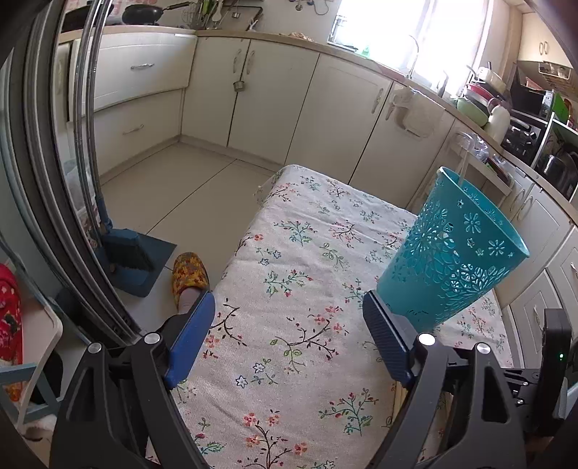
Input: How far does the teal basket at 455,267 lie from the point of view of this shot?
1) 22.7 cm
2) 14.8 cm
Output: 2
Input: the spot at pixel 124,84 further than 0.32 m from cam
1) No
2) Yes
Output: 2
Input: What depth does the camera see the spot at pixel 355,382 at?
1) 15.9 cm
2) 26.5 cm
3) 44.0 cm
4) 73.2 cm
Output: 1
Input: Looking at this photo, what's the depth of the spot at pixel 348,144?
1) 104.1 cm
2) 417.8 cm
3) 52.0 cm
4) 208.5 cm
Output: 1
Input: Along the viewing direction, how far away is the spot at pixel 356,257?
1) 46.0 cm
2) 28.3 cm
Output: 2
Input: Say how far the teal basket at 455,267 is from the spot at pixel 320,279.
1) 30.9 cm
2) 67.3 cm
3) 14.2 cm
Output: 3
